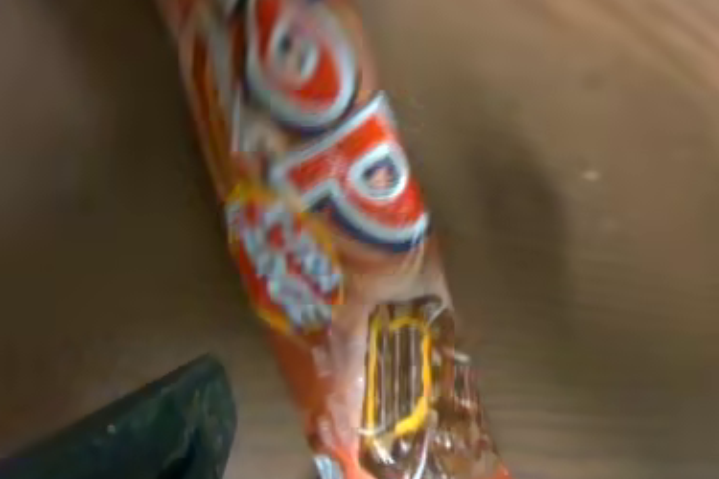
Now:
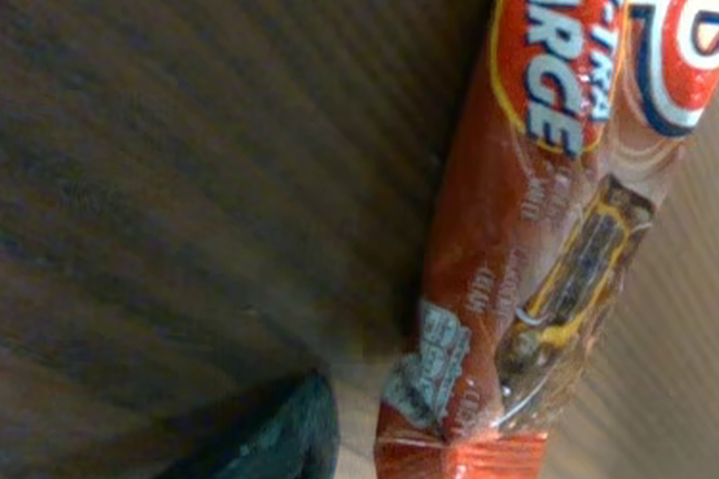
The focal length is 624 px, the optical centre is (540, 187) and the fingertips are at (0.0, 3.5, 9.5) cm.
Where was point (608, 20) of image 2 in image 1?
[287, 237]
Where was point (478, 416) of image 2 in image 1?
out of view
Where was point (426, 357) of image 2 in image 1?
out of view
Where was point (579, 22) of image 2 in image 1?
[273, 250]
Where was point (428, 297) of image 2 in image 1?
[309, 455]
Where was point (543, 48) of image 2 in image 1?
[267, 278]
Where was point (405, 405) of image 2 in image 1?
out of view
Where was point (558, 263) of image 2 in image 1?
[370, 384]
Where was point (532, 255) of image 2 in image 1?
[344, 393]
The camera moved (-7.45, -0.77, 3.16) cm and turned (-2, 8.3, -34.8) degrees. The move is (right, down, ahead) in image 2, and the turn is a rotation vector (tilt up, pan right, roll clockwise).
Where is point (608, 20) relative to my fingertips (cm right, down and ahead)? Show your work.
Same point in image 1: (287, 237)
Lens distortion: small
With the camera's turn undone = (287, 237) rotated by (2, -8.3, 34.8) degrees = (204, 27)
Parallax in x = 204 − 608 = -404 px
Pixels from centre = 204 − 540 = -336 px
Depth = (focal length × move right − pixels from centre × move ahead) / parallax = (624 × (-7.45) − (-336) × 3.16) / (-404) = (-4648.8 − (-1061.76)) / (-404) = -3587.04 / (-404) = 8.9 cm
Right of the camera = (x − centre x) × depth / focal length = (608 − 540) × 8.9 / 624 = 1.0 cm
Down from the camera = (y − centre y) × depth / focal length = (20 − 187) × 8.9 / 624 = -2.4 cm
Offset = (right, down, depth) − fingertips = (1.0, -2.4, 8.9) − (0.0, 3.5, 9.5) = (1.0, -5.9, -0.6) cm
If I closed now, would that point be between the fingertips? no
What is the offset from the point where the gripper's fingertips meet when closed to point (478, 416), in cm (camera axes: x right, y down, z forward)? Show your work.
Same point in image 1: out of view, so can't triangulate
Depth by eye ≈ 9.6 cm
Right of the camera = (x − centre x) × depth / focal length = (478 − 540) × 9.6 / 624 = -1.0 cm
Down from the camera = (y − centre y) × depth / focal length = (416 − 187) × 9.6 / 624 = 3.5 cm
Offset = (right, down, depth) − fingertips = (-1.0, 3.5, 9.6) − (0.0, 3.5, 9.5) = (-1.0, 0.0, 0.1) cm
If I closed now, would that point be between the fingertips? yes
